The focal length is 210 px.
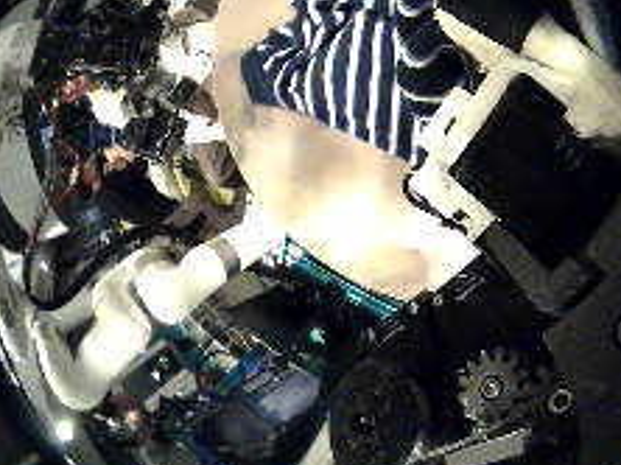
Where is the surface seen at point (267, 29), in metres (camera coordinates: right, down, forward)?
(-0.088, -0.327, 0.249)

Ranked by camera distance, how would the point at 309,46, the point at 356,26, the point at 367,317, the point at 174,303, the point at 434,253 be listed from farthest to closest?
1. the point at 367,317
2. the point at 174,303
3. the point at 434,253
4. the point at 309,46
5. the point at 356,26

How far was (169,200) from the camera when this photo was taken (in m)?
1.342

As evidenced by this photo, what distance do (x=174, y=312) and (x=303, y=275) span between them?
1.020 feet

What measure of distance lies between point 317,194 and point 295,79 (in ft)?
0.589

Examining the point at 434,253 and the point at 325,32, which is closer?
the point at 325,32

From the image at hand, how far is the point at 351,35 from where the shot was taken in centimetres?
16.4

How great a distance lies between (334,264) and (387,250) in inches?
4.33

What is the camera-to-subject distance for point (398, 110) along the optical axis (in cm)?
19.7

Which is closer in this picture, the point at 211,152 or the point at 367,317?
the point at 367,317

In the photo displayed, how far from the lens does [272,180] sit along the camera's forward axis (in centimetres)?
38.6

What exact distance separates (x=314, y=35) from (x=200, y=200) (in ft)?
4.863

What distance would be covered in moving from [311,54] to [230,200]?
5.712 feet

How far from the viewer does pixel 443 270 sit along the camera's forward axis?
0.916ft

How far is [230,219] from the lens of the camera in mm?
1859

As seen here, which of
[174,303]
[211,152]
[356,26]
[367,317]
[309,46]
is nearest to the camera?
[356,26]

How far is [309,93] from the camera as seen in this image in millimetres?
225

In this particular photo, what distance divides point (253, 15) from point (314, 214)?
38.4cm

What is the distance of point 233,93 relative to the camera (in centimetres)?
34.9

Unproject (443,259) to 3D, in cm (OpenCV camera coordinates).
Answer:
(18.9, 4.6, 27.2)

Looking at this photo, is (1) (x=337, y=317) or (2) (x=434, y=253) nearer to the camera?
(2) (x=434, y=253)

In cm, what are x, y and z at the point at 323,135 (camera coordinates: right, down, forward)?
(1.6, -14.2, 29.1)

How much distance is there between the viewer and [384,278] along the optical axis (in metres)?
0.345
